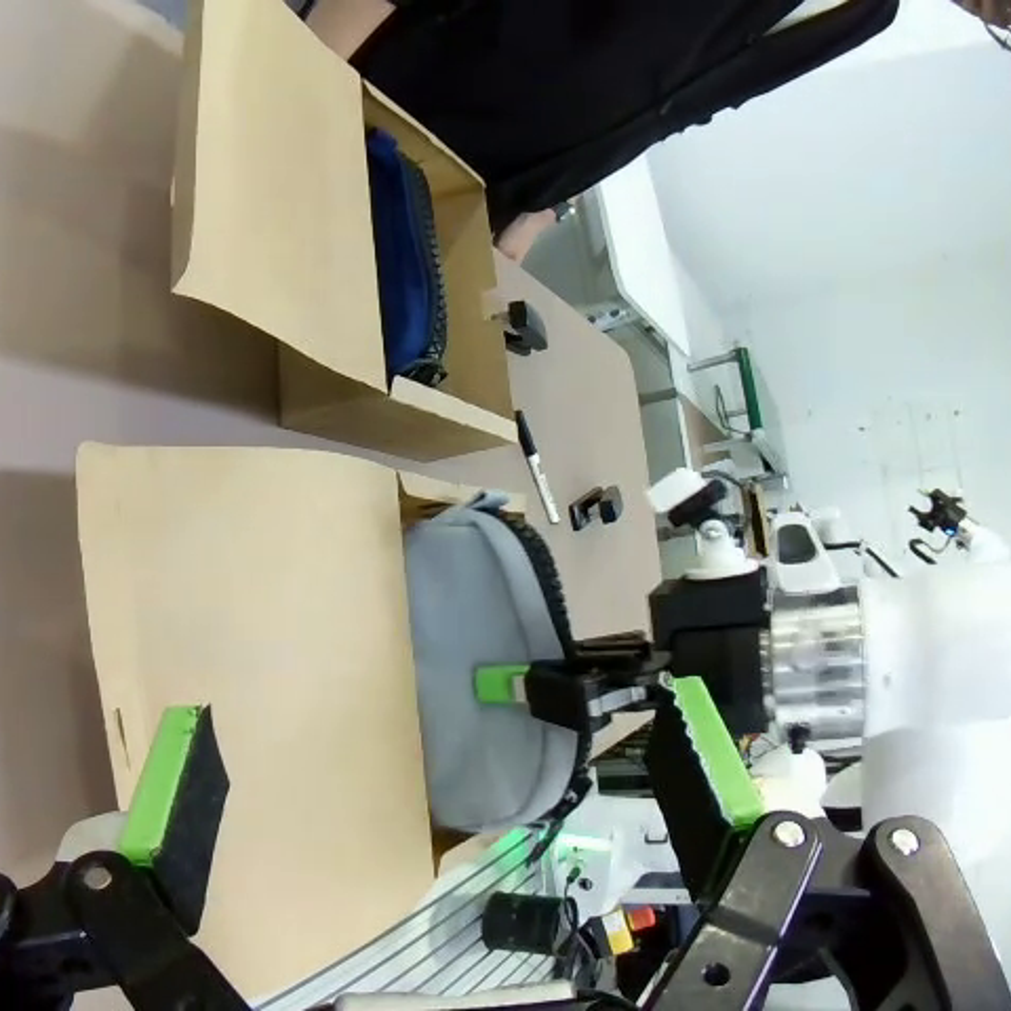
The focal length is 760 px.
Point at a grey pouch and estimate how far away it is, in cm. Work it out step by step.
Location: (479, 601)
Edge pixels: (477, 500), (509, 825)
Size in the image = sqrt((509 - 477)**2 + (825 - 500)**2) = 327 px
True size ~ 20.1 cm
Depth = focal length * true size / size in the image = 760 * 20.1 / 327 = 46.7 cm
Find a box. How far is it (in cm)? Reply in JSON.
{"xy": [274, 243], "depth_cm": 36.2}
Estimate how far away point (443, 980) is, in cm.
79.7
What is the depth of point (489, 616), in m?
0.453
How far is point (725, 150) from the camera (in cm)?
242.0
